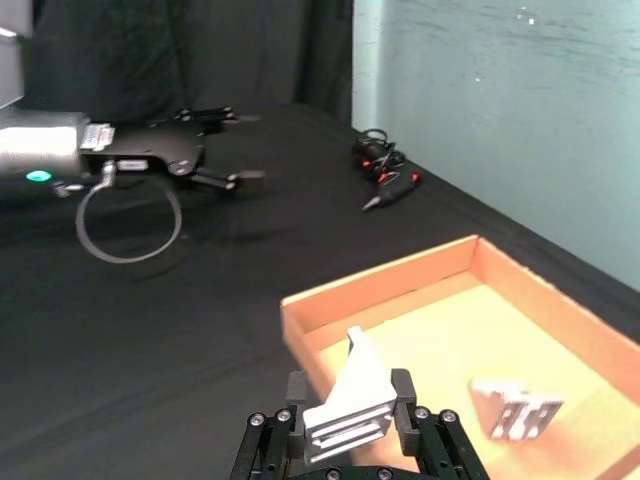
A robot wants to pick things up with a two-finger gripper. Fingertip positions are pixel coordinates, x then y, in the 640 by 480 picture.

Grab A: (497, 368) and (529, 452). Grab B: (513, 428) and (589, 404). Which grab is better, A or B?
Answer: A

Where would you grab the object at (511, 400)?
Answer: [[475, 443], [527, 381]]

